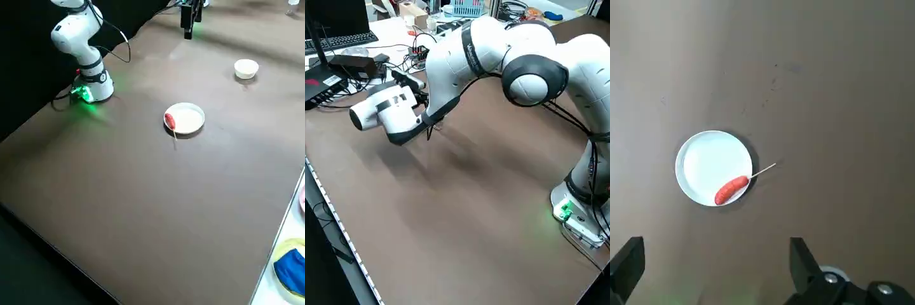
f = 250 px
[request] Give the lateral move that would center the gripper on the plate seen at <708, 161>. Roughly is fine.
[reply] left by 49 mm
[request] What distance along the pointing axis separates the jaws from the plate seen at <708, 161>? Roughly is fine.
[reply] 438 mm
